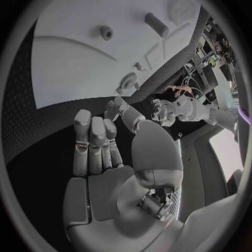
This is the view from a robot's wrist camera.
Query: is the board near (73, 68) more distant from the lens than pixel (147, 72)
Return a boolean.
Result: false
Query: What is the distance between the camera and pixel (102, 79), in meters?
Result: The depth is 0.152 meters.
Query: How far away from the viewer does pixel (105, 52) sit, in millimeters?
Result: Estimated at 93 millimeters.
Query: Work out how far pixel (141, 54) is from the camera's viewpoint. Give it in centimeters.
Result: The depth is 14.1 centimeters.
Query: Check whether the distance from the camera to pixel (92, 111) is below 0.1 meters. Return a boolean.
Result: false
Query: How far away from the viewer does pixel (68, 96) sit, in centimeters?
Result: 12.1 centimeters from the camera.
